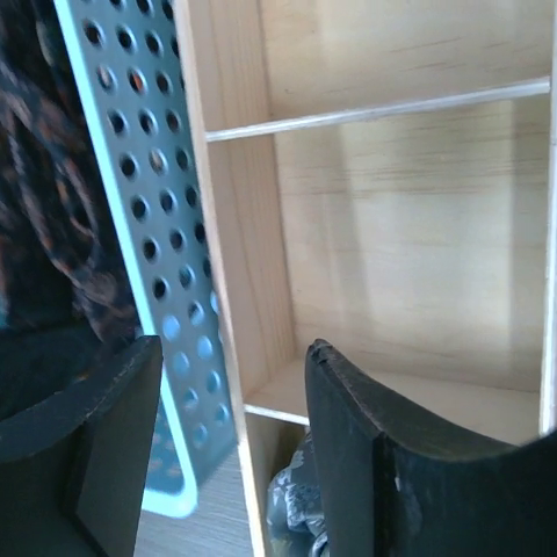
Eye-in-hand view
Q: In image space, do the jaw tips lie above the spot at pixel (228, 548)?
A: Yes
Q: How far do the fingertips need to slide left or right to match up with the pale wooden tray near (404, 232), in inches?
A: 2.6 in to the right
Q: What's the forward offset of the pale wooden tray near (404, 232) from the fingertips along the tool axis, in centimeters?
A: Around 5.8 cm
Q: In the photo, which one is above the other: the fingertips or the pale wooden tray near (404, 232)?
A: The pale wooden tray near (404, 232)
